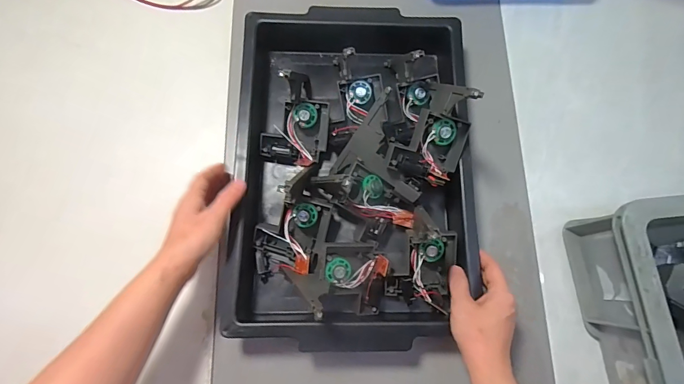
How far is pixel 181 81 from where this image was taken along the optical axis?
68.4cm

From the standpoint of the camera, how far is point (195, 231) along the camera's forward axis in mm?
369

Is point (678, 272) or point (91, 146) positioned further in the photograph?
point (91, 146)

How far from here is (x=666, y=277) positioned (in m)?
0.36

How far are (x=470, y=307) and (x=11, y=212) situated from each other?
0.66m

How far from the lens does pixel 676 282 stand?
35.4cm

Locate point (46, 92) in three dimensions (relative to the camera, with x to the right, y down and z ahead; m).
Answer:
(-0.457, -0.155, 0.600)

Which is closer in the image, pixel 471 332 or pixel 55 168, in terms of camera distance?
pixel 471 332

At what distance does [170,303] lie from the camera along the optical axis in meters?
0.37

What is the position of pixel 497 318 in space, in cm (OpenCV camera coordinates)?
(15.0, 12.2, 35.6)

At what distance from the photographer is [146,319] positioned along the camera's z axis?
343 mm

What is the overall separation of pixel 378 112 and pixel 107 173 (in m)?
0.53

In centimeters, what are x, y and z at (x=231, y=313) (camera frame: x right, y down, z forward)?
(-11.4, 12.6, 39.7)

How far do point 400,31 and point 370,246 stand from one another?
290 mm

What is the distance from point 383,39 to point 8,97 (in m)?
0.55

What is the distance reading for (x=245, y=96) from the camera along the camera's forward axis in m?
0.46

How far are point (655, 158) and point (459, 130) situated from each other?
305 mm

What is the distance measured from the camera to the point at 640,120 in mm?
513

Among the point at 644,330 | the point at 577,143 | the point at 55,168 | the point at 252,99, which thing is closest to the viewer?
the point at 644,330

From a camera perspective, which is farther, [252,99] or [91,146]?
[91,146]

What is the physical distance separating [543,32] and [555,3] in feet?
0.21

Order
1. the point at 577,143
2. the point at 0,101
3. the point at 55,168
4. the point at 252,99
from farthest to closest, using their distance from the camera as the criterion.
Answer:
the point at 55,168 > the point at 0,101 > the point at 577,143 > the point at 252,99

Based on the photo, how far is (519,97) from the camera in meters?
0.53
